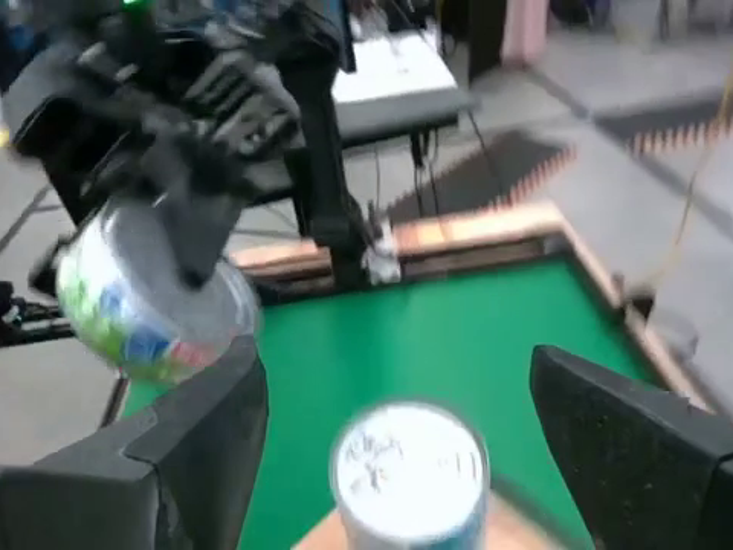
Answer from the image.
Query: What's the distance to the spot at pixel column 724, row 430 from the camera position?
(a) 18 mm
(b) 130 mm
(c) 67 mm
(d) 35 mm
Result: c
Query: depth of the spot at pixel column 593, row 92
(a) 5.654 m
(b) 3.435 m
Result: b
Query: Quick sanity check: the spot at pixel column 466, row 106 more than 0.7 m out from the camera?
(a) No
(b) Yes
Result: b
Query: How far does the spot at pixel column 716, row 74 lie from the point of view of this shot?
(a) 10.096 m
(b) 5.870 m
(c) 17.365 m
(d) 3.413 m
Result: d
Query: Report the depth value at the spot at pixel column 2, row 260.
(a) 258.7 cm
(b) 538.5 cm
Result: a
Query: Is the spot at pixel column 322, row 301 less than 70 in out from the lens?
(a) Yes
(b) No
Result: a
